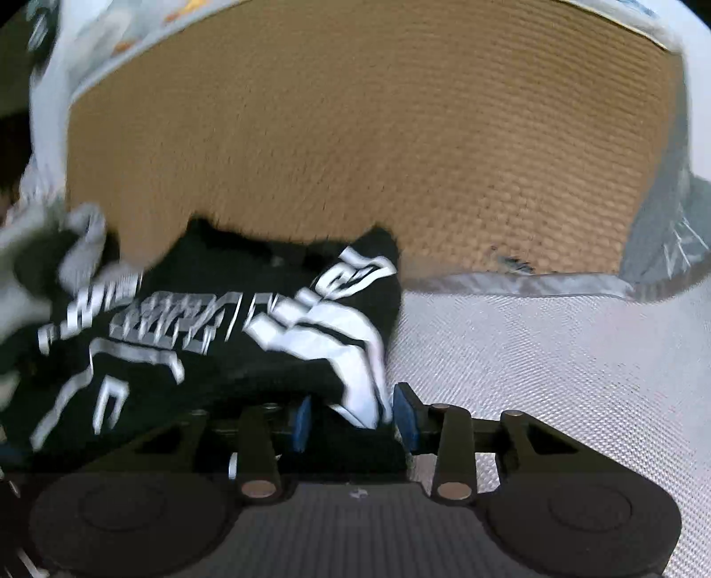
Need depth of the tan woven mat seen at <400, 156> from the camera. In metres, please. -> That's 0.296 m.
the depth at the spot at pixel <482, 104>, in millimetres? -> I'd say 250 mm.
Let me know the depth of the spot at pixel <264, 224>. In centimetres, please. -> The depth is 37.5 cm.
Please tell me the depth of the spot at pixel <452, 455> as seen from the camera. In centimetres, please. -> Close to 6.5 cm.
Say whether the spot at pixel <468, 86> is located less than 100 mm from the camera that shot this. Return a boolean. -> False
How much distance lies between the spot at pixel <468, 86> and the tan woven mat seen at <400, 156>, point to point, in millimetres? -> Estimated: 100 mm.
